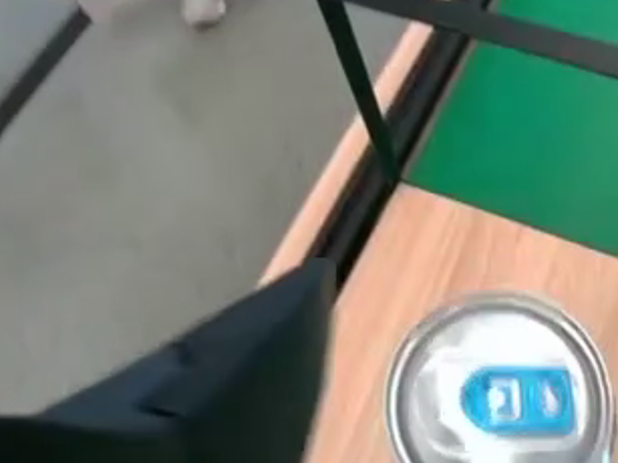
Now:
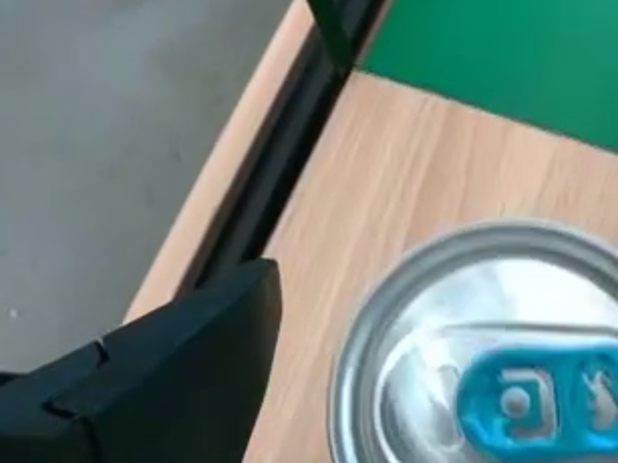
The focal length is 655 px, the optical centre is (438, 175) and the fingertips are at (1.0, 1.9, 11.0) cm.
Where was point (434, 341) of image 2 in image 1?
[453, 363]
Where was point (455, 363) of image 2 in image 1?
[461, 375]
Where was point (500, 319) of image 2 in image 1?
[490, 351]
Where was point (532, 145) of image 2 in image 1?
[539, 245]
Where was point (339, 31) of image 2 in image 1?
[390, 151]
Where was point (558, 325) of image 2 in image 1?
[526, 356]
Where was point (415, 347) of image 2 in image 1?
[436, 367]
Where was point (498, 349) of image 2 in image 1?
[487, 366]
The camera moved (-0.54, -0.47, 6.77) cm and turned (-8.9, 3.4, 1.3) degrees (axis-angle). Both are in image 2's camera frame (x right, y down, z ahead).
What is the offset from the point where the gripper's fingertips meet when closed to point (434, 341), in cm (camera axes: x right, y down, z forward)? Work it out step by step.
Same point in image 1: (453, 363)
Lens distortion: small
Corrected for the turn = (453, 363) rotated by (8.9, -3.4, -1.3) degrees = (417, 257)
Shift in y = 257 - 341 = -84 px
Pixels from centre = 257 - 175 = 82 px
Depth = (focal length * move down - pixels from centre * move ahead) / shift = (655 * (-0.47) - 82 * 6.77) / (-84) = (-307.85 - 555.14) / (-84) = -862.99 / (-84) = 10.3 cm
Right of the camera = (x - centre x) * depth / focal length = (434 - 438) * 10.3 / 655 = -0.1 cm
Down from the camera = (y - centre y) * depth / focal length = (341 - 175) * 10.3 / 655 = 2.6 cm
From the fingertips = (right, down, depth) - fingertips = (-0.1, 2.6, 10.3) - (1.0, 1.9, 11.0) = (-1.1, 0.7, -0.7) cm
Would the fingertips close on that exact spot? yes
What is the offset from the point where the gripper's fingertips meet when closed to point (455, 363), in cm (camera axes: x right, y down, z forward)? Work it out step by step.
Same point in image 1: (461, 375)
Lens distortion: small
Corrected for the turn = (461, 375) rotated by (8.9, -3.4, -1.3) degrees = (425, 268)
Shift in y = 268 - 363 = -95 px
Pixels from centre = 268 - 175 = 93 px
Depth = (focal length * move down - pixels from centre * move ahead) / shift = (655 * (-0.47) - 93 * 6.77) / (-95) = (-307.85 - 629.61) / (-95) = -937.46 / (-95) = 9.9 cm
Right of the camera = (x - centre x) * depth / focal length = (455 - 438) * 9.9 / 655 = 0.3 cm
Down from the camera = (y - centre y) * depth / focal length = (363 - 175) * 9.9 / 655 = 2.8 cm
From the fingertips = (right, down, depth) - fingertips = (0.3, 2.8, 9.9) - (1.0, 1.9, 11.0) = (-0.7, 0.9, -1.1) cm
Would the fingertips close on that exact spot? yes
